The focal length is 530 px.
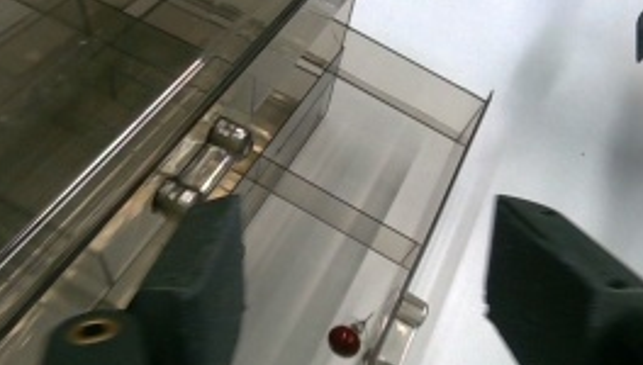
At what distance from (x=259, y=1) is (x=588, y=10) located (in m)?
0.314

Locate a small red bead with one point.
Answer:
[342, 341]

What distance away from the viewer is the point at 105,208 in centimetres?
11.6

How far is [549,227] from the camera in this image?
0.287 feet

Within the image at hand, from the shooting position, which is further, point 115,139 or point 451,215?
point 451,215

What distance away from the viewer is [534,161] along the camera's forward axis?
0.292m

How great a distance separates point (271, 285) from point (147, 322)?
0.512ft

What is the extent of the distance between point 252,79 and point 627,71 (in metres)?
0.299

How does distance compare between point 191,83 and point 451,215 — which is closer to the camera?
point 191,83

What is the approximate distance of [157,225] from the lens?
0.140m

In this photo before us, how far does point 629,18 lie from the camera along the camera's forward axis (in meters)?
0.390

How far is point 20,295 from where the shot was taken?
0.101 m

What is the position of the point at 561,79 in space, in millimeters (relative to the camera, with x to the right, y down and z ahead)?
(152, -65, 336)

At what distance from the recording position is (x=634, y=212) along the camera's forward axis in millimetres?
284

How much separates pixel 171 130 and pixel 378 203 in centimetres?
14.6

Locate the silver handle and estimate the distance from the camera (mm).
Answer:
(390, 337), 170 mm

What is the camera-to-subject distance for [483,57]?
33.5cm

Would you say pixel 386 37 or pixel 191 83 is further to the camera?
pixel 386 37

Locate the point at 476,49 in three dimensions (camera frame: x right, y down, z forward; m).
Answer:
(0.098, -0.084, 0.338)
